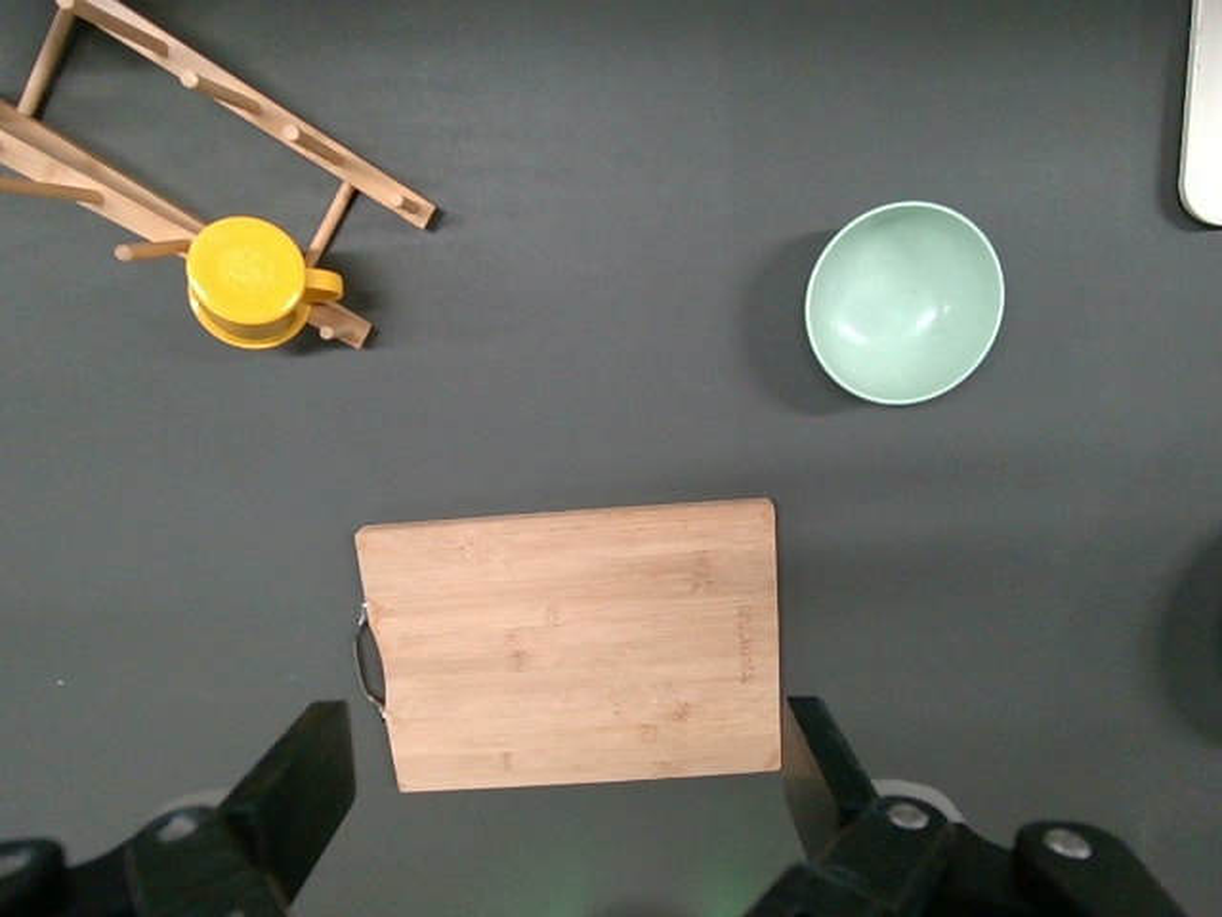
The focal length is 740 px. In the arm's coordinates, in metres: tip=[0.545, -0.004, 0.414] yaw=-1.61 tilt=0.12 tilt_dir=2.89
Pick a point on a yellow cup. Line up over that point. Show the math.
Yellow cup: pixel (252, 287)
Going straight down, the gripper lands at: (616, 437)
Error right in the picture ~ -0.219 m
Error up in the picture ~ 0.115 m
Picture right, in the arm's axes = (cos(yaw), sin(yaw)) = (cos(-1.61), sin(-1.61)) = (-0.039, -0.999)
Picture up, in the arm's axes = (-sin(yaw), cos(yaw)) = (0.999, -0.039)
Move = error right * picture right + error up * picture up = -0.219 * (-0.039, -0.999) + 0.115 * (0.999, -0.039) = (0.123, 0.214) m
New position = tip + move = (0.545, -0.004) + (0.123, 0.214) = (0.668, 0.210) m
Distance to move = sqrt(0.123**2 + 0.214**2) = 0.247 m
Lined up before the move (within 0.02 m)? 0.247 >= 0.02, so no
